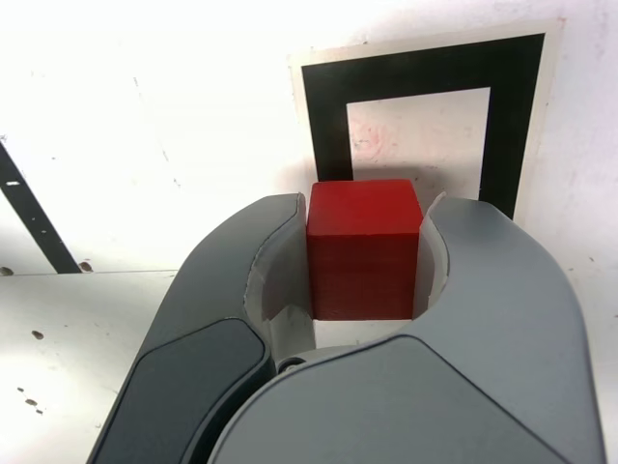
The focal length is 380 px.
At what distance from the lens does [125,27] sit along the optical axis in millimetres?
163

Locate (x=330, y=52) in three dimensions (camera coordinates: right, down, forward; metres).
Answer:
(0.010, -0.076, 0.159)

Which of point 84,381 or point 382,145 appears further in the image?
point 84,381

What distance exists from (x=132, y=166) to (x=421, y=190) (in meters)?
0.15

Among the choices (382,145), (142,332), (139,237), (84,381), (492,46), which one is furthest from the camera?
(84,381)

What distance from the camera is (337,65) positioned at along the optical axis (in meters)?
0.16

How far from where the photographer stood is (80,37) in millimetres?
168

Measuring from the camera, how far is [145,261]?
9.47 inches

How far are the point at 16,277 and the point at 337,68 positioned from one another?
10.36 inches

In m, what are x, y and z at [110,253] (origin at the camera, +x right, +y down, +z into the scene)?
(-0.126, 0.014, 0.241)

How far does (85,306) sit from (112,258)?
6.0 centimetres

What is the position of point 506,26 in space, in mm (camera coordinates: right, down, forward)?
(79, -81, 146)

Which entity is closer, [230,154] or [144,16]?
[144,16]

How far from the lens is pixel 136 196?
21.3cm

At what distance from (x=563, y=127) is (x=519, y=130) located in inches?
0.71

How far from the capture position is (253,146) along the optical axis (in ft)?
0.61

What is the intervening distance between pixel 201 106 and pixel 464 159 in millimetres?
128

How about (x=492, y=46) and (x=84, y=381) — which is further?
(x=84, y=381)

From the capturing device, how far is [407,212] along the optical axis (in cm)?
12.6

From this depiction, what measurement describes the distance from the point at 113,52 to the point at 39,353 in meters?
0.27

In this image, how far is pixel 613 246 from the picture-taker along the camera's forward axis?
0.19 m

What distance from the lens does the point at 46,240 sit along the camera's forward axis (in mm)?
241

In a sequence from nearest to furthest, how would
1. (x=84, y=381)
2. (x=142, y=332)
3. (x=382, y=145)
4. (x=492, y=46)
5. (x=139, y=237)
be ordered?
(x=492, y=46), (x=382, y=145), (x=139, y=237), (x=142, y=332), (x=84, y=381)
